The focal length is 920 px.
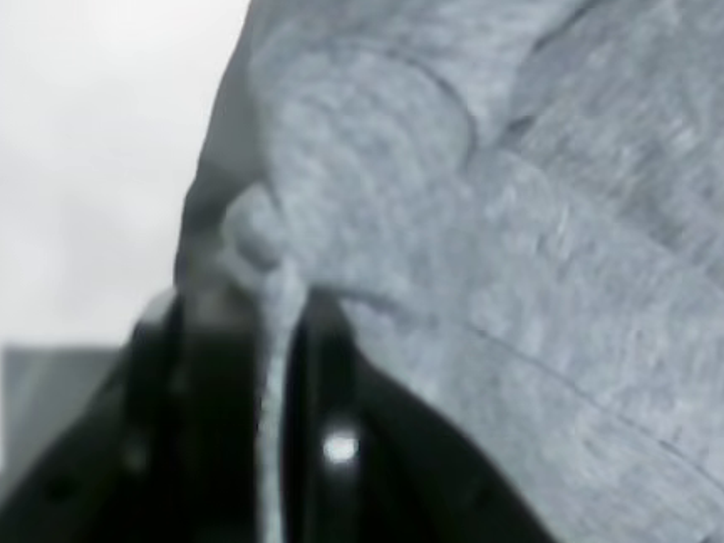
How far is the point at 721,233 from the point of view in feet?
0.765

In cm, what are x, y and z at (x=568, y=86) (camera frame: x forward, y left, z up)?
(22.1, -4.5, 4.0)

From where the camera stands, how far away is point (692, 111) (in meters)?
0.229

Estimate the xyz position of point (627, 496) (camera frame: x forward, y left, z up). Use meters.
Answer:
(0.217, -0.061, -0.053)

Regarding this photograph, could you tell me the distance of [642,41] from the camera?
0.225 meters

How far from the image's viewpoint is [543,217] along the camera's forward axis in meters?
0.216

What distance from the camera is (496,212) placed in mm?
211

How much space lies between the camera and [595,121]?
22.4cm

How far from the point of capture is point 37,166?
0.227 m

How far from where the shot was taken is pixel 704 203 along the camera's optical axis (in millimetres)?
232

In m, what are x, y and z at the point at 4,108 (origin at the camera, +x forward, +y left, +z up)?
(0.223, 0.088, 0.040)

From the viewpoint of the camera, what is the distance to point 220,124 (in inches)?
9.20
